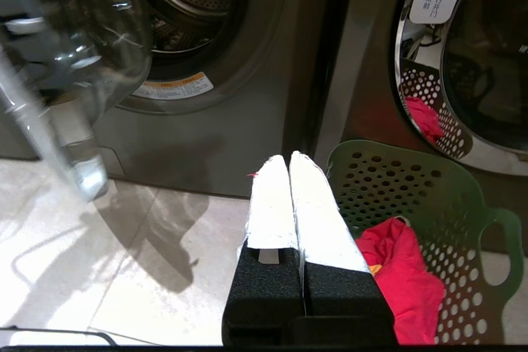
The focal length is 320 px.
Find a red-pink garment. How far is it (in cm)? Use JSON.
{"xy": [424, 115], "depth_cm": 55.9}
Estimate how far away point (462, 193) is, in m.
0.62
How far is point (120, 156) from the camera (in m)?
0.86
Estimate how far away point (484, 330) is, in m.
0.45
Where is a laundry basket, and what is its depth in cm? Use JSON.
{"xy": [391, 181], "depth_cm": 69.4}
